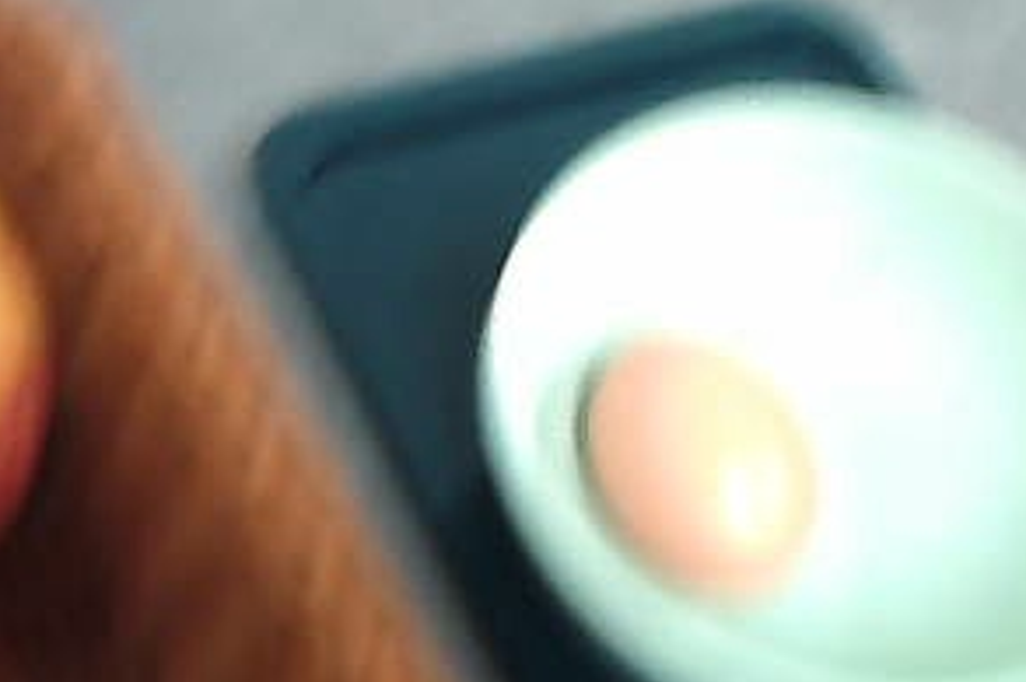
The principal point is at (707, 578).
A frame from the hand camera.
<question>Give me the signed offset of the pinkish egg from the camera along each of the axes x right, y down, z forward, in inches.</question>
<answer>(-0.1, -1.0, 12.8)</answer>
